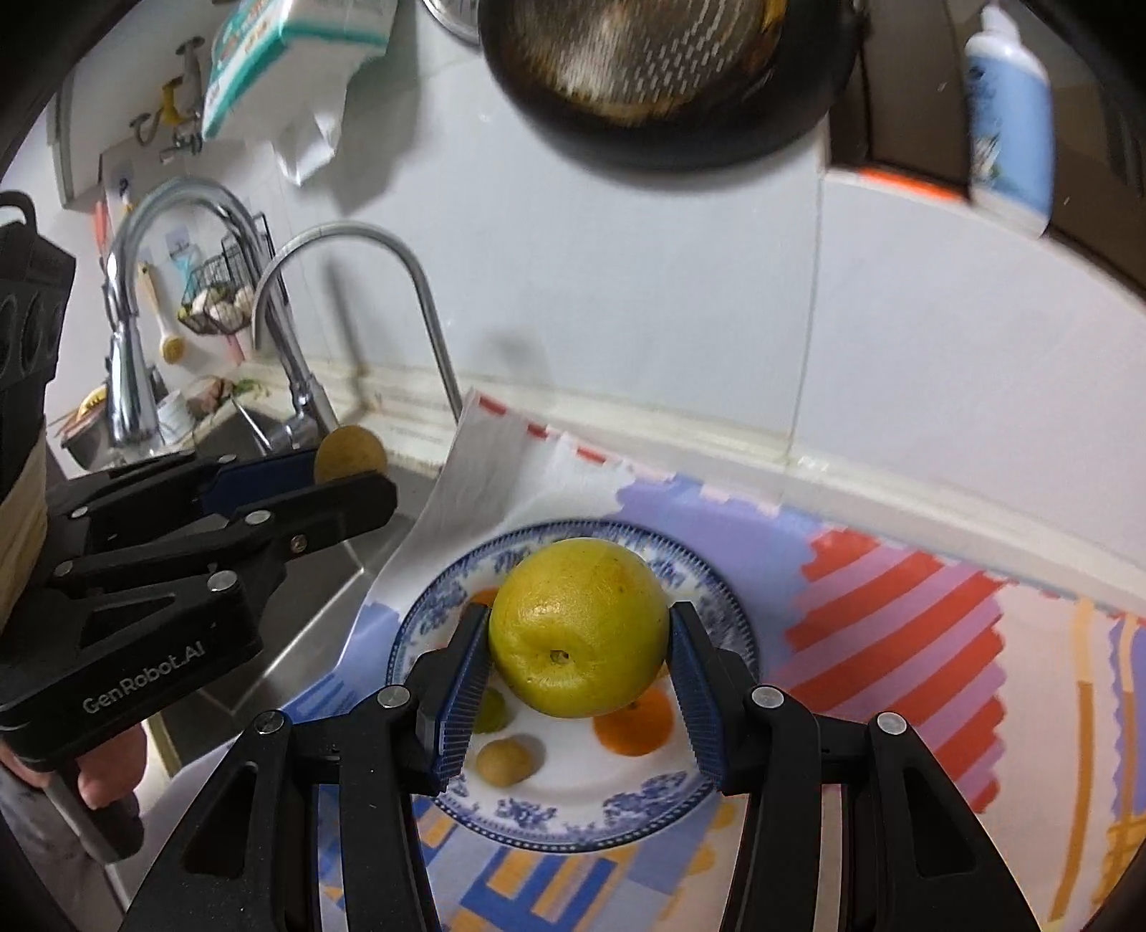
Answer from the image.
For reaching the large yellow fruit near (579,619), does the blue-patterned plate near (591,797) go up or down in the picture? Answer: up
In this wrist-camera image, is the large yellow fruit near (579,619) closer to the camera than the blue-patterned plate near (591,797) or farther from it? Answer: closer
is a 10 centimeters opening between the fingers too small for the large yellow fruit near (579,619)? Answer: no
